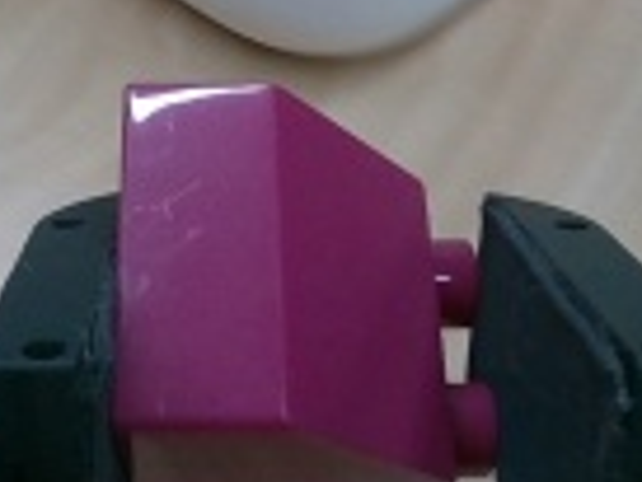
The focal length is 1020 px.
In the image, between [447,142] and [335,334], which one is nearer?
[335,334]

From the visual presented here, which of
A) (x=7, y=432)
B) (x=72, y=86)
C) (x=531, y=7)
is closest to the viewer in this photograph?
(x=7, y=432)

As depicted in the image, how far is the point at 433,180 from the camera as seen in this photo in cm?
18.7

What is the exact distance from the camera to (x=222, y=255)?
0.075 m

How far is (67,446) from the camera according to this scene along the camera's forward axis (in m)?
0.072

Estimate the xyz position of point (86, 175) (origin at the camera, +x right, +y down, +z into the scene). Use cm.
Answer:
(-4.2, -1.1, 17.9)

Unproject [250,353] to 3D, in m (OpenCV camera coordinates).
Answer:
(-0.005, 0.008, 0.071)

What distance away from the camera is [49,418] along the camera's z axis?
7.2 centimetres

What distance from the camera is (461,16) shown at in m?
0.211

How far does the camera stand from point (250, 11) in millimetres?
183

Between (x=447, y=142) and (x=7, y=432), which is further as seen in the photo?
(x=447, y=142)

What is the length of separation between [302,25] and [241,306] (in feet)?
0.381

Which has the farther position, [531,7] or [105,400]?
[531,7]

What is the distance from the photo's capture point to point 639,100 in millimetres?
202

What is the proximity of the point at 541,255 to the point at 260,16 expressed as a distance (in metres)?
0.102

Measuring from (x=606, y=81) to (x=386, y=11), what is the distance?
0.052m

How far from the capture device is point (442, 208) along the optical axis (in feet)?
0.601

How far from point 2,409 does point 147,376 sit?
1.2cm

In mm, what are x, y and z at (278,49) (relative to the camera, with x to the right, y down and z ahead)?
(-9, -37, 200)

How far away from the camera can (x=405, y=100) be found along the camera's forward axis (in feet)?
0.645

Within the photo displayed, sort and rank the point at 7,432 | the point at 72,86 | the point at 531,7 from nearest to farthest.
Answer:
the point at 7,432, the point at 72,86, the point at 531,7

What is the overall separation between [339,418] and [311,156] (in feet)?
0.070
